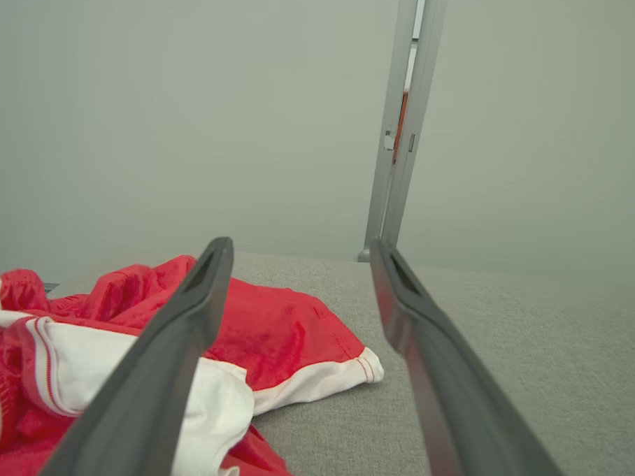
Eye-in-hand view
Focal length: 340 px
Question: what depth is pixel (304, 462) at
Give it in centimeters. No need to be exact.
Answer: 22 centimeters

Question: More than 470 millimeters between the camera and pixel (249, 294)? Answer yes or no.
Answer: no

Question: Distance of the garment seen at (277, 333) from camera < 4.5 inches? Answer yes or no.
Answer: no

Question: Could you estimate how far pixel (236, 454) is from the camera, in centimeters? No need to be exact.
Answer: 18 centimeters

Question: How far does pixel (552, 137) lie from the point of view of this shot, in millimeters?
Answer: 685 millimeters

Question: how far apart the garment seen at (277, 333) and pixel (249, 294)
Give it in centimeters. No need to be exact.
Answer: 4 centimeters

